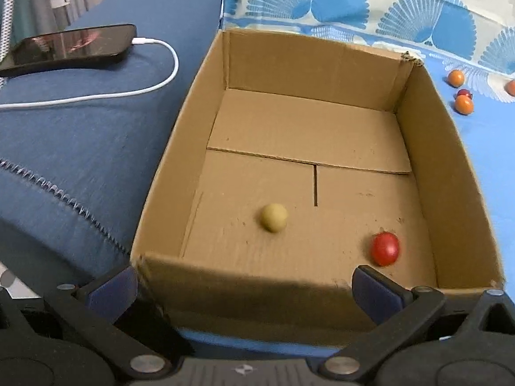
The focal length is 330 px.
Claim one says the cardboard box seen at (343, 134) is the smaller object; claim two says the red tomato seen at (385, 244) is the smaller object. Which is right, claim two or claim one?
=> claim two
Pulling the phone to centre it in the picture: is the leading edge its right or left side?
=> right
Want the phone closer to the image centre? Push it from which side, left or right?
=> left
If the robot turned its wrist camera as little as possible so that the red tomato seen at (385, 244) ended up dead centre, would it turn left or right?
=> right
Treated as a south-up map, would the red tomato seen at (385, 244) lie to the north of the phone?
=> yes
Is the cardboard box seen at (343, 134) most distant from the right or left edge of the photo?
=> left
